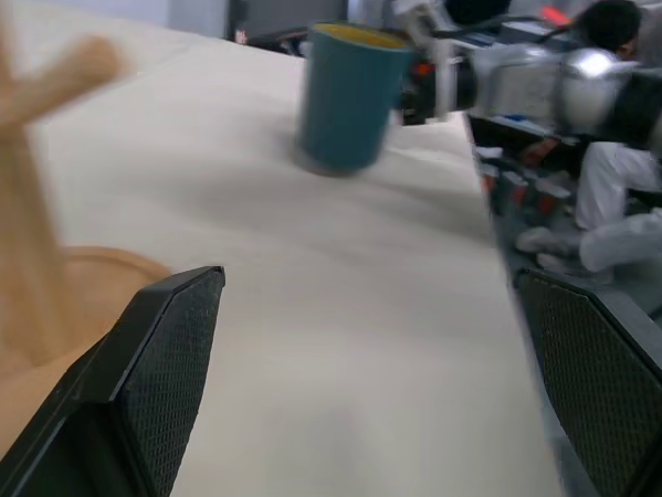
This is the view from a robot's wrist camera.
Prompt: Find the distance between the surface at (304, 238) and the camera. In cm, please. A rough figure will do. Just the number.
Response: 30

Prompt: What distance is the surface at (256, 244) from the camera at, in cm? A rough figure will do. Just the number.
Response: 28

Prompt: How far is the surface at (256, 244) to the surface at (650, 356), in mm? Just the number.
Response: 240

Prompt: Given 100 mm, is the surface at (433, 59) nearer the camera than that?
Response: no

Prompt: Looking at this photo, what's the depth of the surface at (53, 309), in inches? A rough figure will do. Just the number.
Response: 6

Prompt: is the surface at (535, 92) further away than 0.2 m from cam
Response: yes

